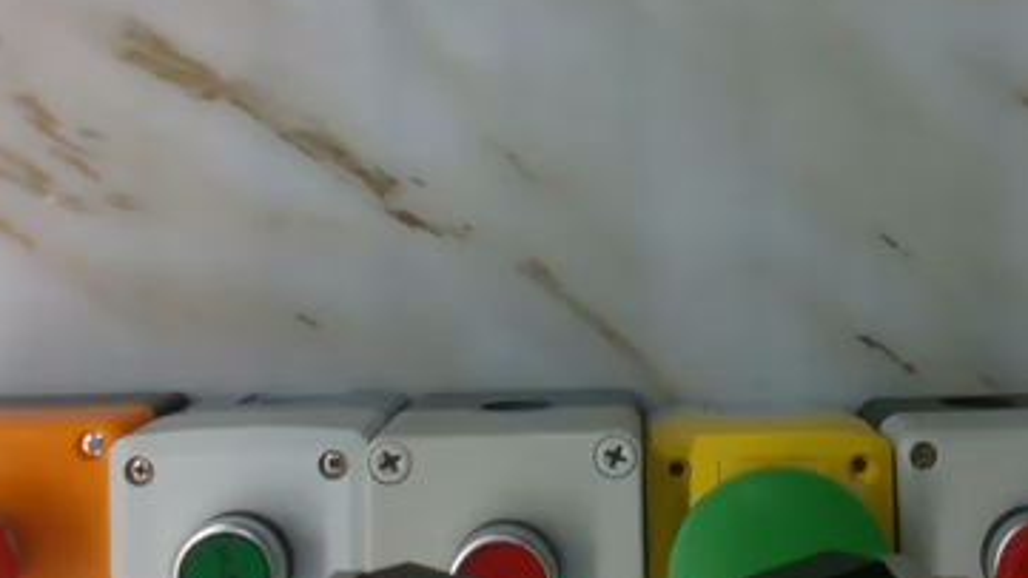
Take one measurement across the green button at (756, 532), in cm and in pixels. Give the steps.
Physical size ≈ 5.1 cm
Opposite edges: (671, 559), (855, 501)
Size in pixels = √((855 - 671)² + (559 - 501)²) = 193 px
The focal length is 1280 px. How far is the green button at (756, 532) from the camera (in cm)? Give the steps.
Depth = focal length × physical size / size in pixels = 1280 × 5.1 / 193 = 33.8 cm
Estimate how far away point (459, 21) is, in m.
0.423
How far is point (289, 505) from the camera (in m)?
0.349
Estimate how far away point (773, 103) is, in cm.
42.5
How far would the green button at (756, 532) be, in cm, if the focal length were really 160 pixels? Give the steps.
Depth = focal length × physical size / size in pixels = 160 × 5.1 / 193 = 4.2 cm
